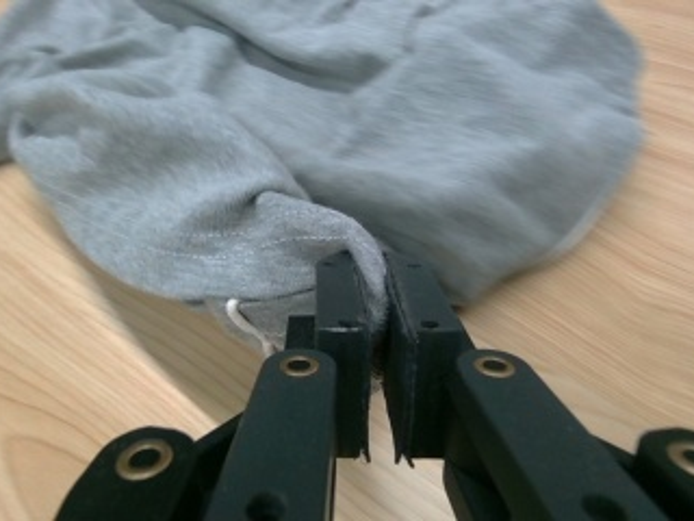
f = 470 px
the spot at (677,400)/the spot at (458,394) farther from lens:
spot at (677,400)
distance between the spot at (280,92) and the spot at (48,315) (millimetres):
156
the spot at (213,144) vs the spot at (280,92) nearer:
spot at (213,144)
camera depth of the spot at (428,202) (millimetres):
164
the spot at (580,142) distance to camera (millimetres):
187
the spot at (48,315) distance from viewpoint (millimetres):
182
